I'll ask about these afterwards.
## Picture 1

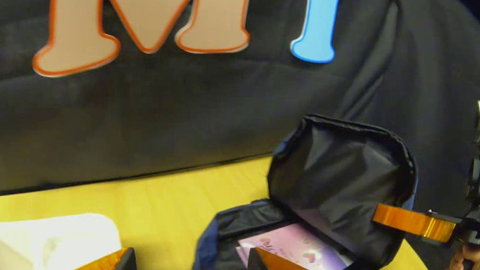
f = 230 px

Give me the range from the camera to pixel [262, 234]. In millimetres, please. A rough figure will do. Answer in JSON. {"value_mm": 354}
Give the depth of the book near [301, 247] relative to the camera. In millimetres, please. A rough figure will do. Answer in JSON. {"value_mm": 334}
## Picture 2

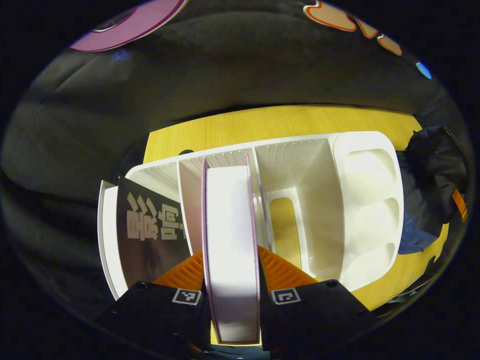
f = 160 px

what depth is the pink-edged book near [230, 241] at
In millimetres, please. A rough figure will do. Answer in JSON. {"value_mm": 100}
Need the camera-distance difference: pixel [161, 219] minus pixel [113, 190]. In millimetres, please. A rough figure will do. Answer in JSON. {"value_mm": 47}
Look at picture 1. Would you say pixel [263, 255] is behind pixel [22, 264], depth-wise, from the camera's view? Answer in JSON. {"value": false}
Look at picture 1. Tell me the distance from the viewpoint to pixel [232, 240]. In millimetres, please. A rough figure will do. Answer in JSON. {"value_mm": 339}
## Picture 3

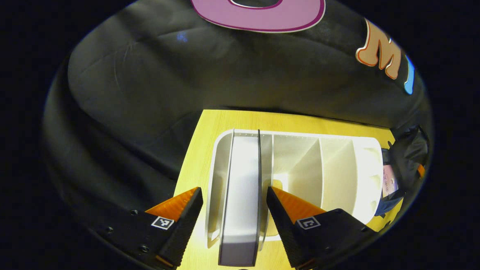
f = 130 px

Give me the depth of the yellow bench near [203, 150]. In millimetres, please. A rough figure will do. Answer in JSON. {"value_mm": 383}
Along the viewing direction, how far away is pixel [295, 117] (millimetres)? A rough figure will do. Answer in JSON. {"value_mm": 451}
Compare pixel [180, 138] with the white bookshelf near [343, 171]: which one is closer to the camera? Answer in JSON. {"value": "white bookshelf near [343, 171]"}
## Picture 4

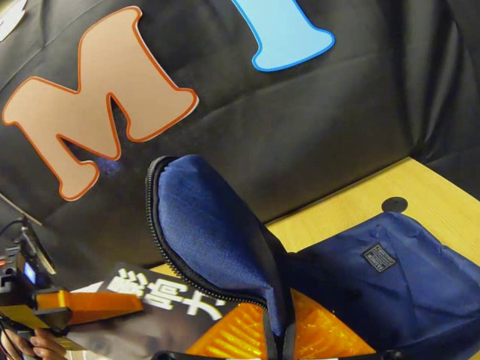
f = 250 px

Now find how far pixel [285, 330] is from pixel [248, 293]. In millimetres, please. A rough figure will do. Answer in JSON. {"value_mm": 28}
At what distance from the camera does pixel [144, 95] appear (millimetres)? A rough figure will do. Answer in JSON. {"value_mm": 359}
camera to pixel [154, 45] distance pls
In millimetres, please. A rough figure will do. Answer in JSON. {"value_mm": 316}
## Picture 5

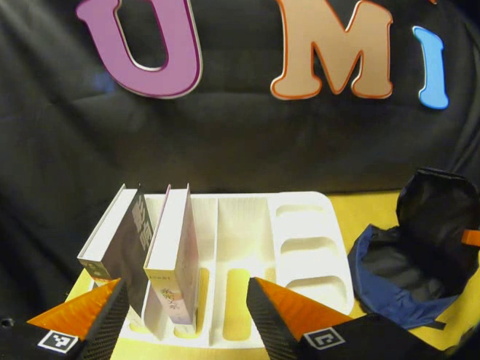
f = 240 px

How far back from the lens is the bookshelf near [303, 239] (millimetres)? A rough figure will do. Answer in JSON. {"value_mm": 329}
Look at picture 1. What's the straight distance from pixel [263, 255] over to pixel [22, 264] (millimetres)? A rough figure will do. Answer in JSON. {"value_mm": 355}
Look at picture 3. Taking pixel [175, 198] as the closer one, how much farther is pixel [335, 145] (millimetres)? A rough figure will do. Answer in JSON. {"value_mm": 97}
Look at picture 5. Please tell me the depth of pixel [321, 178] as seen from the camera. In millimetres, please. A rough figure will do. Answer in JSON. {"value_mm": 597}
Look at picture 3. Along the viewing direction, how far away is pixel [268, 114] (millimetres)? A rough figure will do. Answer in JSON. {"value_mm": 457}
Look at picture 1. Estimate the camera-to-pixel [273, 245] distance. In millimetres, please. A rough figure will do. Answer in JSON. {"value_mm": 335}
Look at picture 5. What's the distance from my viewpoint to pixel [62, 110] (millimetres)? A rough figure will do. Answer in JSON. {"value_mm": 411}
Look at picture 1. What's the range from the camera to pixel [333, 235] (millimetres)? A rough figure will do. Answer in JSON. {"value_mm": 295}
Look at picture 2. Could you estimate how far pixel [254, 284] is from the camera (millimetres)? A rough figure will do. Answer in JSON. {"value_mm": 83}
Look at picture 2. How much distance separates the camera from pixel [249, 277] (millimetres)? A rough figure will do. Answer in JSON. {"value_mm": 86}
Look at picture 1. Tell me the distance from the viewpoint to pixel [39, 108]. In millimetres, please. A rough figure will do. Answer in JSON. {"value_mm": 235}
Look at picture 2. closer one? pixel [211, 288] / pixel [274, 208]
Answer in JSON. {"value": "pixel [211, 288]"}
